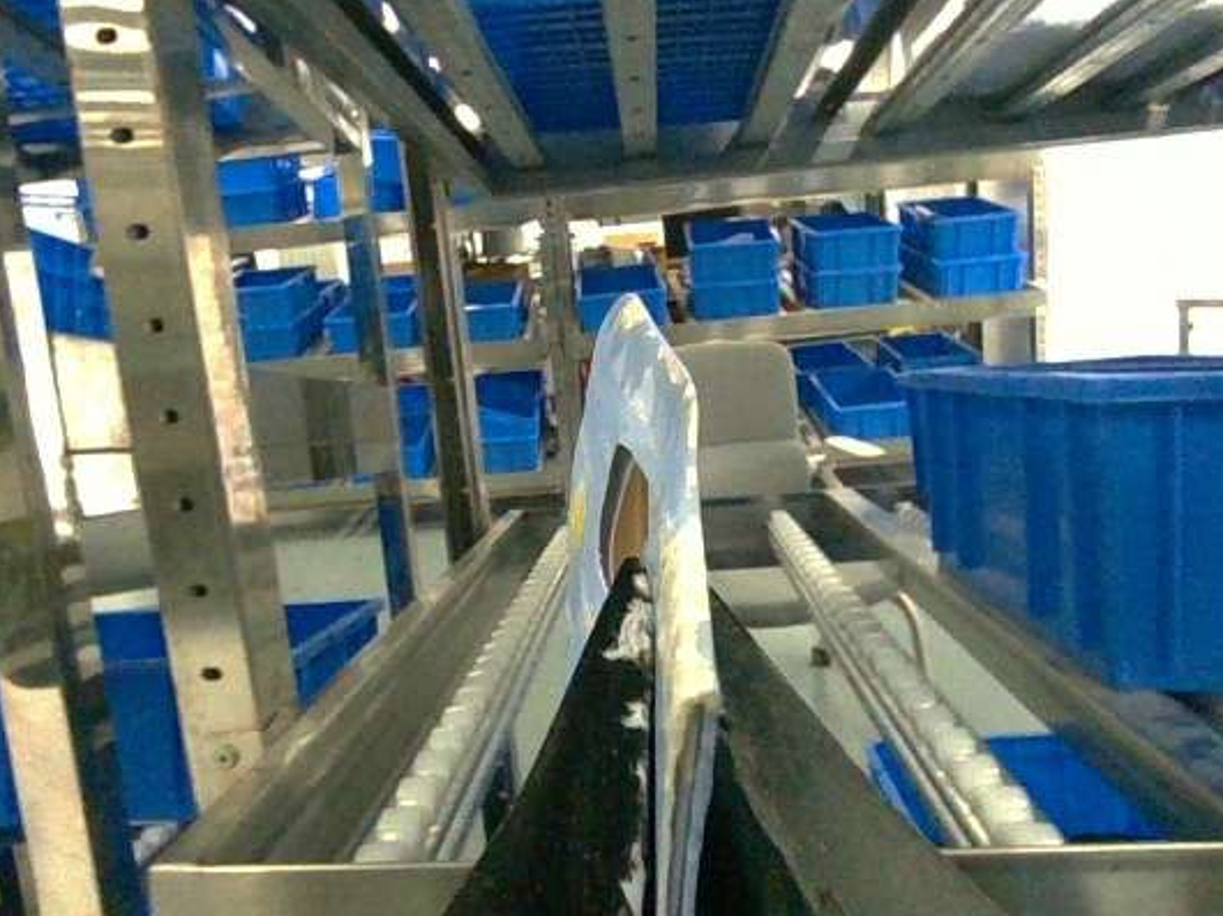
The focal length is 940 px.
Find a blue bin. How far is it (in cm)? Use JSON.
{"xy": [1104, 506], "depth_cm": 52.2}
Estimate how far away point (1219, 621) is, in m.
0.511
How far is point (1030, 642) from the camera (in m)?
0.617
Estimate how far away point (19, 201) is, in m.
0.505
